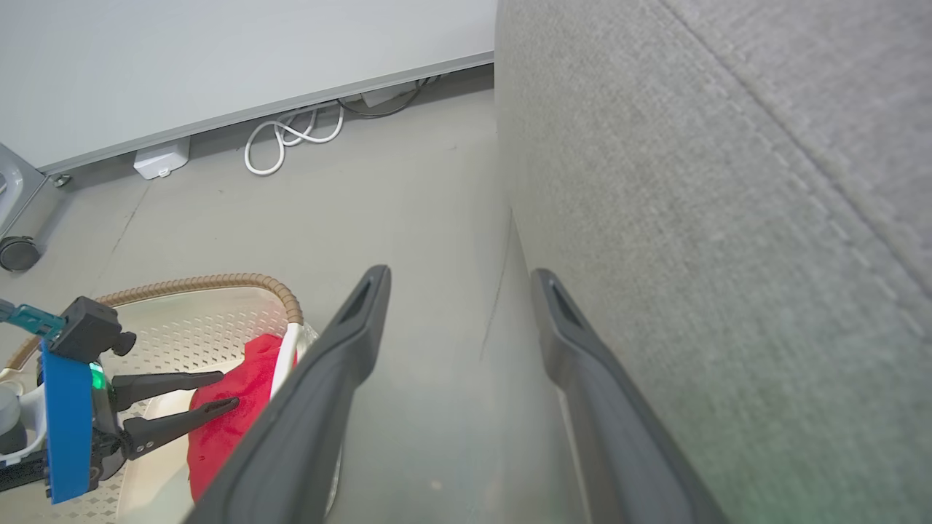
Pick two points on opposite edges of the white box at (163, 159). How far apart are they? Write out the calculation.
True size ≈ 10.0 cm
Endpoints: (134, 168), (188, 153)
Size in the image = √((188 − 134)² + (168 − 153)²) = 56 px
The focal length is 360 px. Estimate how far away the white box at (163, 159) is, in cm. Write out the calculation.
Depth = focal length × true size ÷ size in the image = 360 × 10.0 ÷ 56 = 64.3 cm
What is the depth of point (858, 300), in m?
0.062
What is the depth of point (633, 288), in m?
0.114
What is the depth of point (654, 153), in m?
0.108
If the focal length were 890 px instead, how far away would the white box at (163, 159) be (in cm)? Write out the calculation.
Depth = focal length × true size ÷ size in the image = 890 × 10.0 ÷ 56 = 158.9 cm
